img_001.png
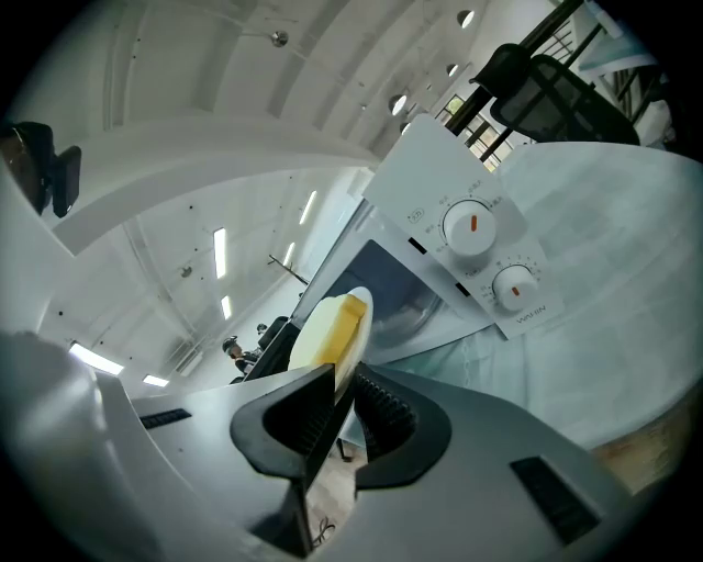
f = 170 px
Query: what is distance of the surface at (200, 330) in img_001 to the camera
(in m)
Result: 3.632 m
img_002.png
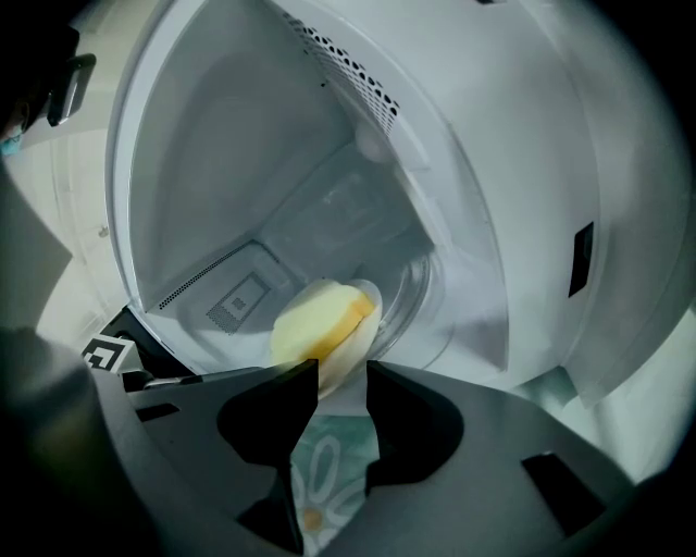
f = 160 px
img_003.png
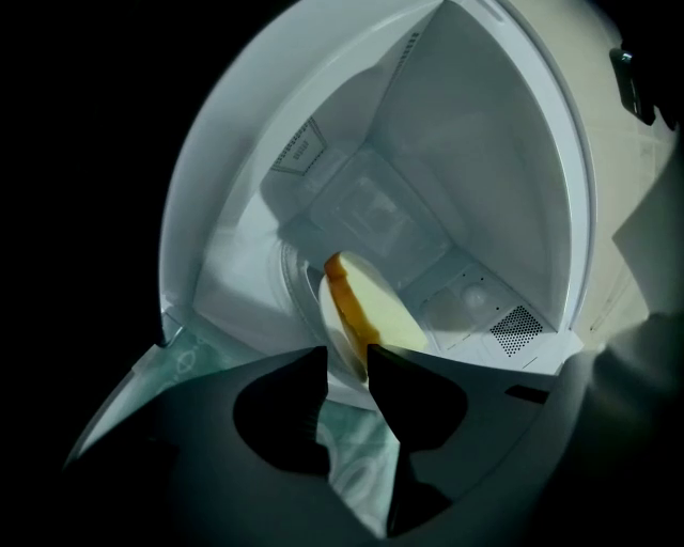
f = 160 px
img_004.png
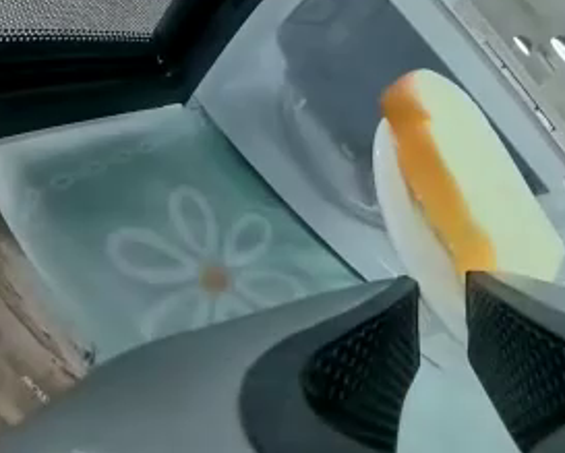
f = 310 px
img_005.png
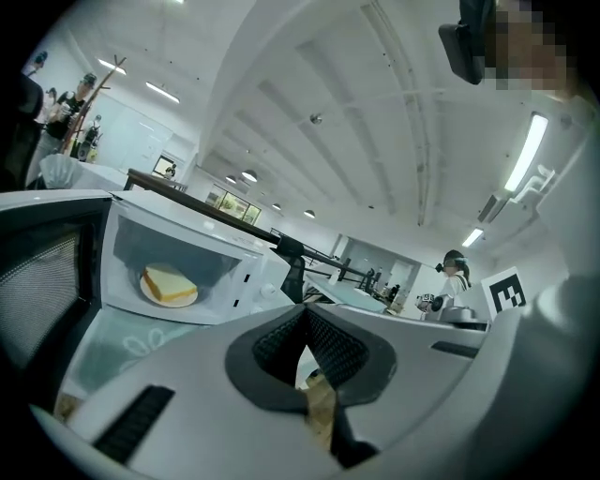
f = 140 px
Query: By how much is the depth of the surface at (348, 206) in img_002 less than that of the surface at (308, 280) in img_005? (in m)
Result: 1.290 m
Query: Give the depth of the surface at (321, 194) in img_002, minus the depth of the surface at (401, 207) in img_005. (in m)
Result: -3.804 m
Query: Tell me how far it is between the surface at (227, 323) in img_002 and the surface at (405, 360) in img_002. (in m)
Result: 0.265 m
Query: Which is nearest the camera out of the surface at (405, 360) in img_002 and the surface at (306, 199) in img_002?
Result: the surface at (405, 360) in img_002
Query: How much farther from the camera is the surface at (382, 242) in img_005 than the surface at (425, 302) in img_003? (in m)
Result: 4.436 m
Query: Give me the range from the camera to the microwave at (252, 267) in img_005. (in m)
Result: 0.339 m
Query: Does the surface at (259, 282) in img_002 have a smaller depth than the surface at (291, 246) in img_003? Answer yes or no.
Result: no
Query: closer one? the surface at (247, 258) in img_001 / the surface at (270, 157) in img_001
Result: the surface at (270, 157) in img_001
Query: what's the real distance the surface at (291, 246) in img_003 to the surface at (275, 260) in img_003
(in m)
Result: 0.035 m
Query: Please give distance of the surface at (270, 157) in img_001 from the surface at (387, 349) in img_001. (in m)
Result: 1.819 m
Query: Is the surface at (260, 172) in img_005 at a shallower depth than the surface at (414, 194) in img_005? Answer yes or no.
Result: no
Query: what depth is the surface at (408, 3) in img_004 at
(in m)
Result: 0.176 m
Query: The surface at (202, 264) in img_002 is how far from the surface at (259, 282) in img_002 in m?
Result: 0.124 m
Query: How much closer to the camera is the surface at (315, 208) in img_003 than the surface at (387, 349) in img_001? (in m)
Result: 0.059 m
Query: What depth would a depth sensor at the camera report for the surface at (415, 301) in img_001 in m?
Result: 0.349 m
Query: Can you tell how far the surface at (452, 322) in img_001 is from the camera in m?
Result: 0.232 m
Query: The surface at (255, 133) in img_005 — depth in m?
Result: 3.346 m
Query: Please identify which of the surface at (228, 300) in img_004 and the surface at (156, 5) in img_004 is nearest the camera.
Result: the surface at (156, 5) in img_004
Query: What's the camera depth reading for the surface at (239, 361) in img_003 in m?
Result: 0.083 m
